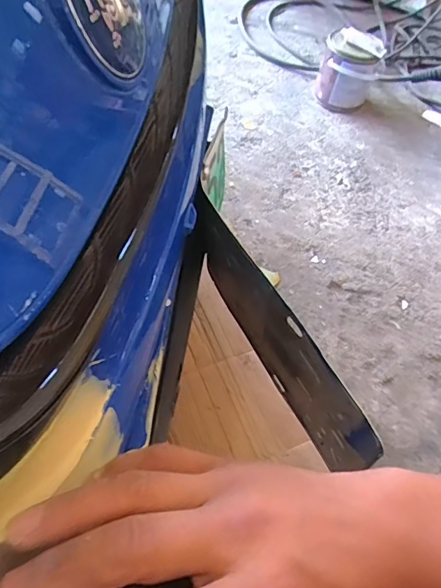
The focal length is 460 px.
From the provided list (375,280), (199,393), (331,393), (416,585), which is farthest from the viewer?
(375,280)

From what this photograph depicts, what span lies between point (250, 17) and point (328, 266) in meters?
1.12

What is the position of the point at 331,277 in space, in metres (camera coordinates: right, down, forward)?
(0.243, -0.036, 1.021)

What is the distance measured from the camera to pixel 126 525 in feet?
0.54

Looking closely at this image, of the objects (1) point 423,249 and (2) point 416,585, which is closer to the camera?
(2) point 416,585

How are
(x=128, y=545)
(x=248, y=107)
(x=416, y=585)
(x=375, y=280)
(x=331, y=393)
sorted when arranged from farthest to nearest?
(x=248, y=107)
(x=375, y=280)
(x=331, y=393)
(x=416, y=585)
(x=128, y=545)

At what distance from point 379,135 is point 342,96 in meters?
0.16

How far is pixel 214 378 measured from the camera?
872mm

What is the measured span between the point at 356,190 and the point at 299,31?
2.554 feet

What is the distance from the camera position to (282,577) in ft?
0.52

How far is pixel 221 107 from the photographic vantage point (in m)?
1.35

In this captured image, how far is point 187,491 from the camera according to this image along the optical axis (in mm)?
181

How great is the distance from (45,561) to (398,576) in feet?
0.45

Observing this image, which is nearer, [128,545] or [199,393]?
[128,545]

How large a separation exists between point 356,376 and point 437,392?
159 millimetres

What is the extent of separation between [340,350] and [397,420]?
0.17 meters

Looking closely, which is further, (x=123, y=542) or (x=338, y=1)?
(x=338, y=1)

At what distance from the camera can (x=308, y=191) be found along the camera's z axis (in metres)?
1.18

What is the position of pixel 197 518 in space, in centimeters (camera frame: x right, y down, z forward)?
(-0.8, 8.2, 16.9)

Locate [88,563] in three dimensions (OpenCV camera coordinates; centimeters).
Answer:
(-4.5, 9.2, 15.8)

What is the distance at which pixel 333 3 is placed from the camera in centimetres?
176.6

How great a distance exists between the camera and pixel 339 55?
1256 mm

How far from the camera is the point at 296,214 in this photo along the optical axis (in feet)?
3.73
